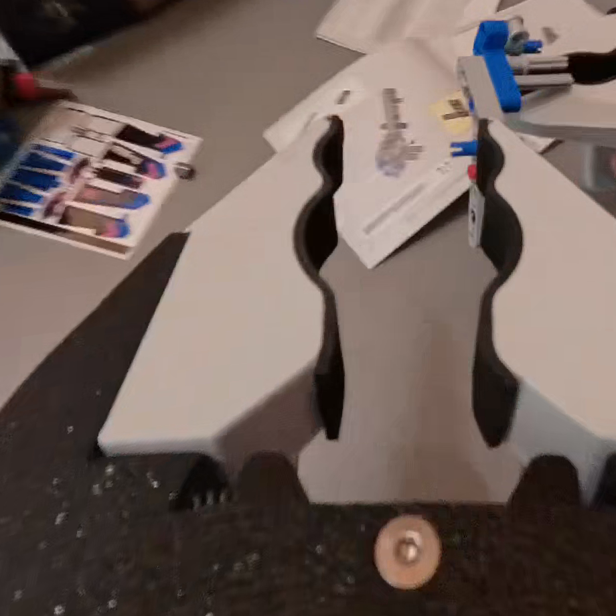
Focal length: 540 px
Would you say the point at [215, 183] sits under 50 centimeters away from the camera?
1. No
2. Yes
2
